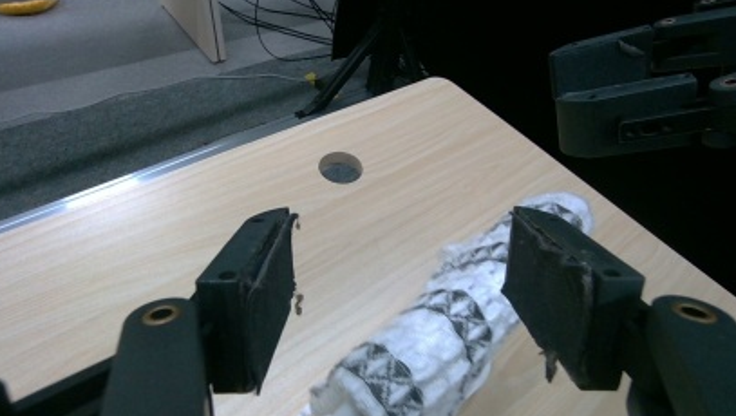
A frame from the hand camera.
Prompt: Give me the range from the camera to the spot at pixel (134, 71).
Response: approximately 1471 millimeters

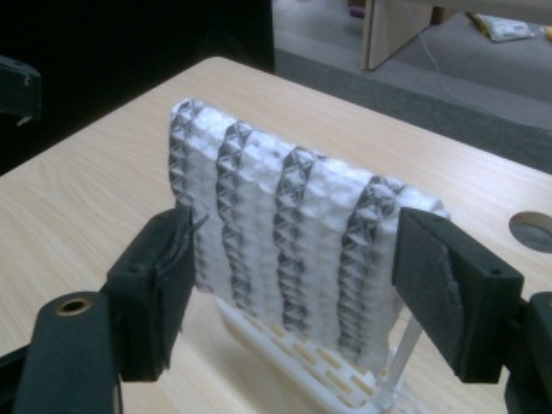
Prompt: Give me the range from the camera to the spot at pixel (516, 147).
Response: approximately 1349 millimeters

